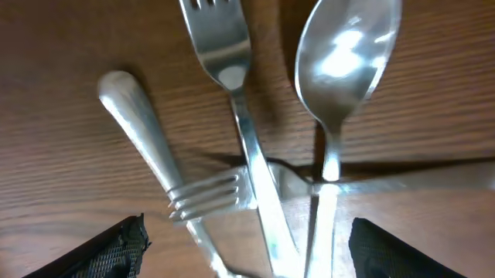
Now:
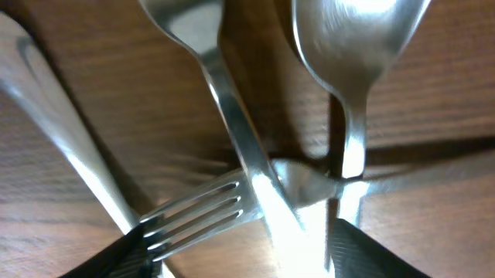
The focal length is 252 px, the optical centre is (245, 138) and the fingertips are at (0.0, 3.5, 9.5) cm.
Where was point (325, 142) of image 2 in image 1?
[311, 158]
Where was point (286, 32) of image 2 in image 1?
[291, 82]
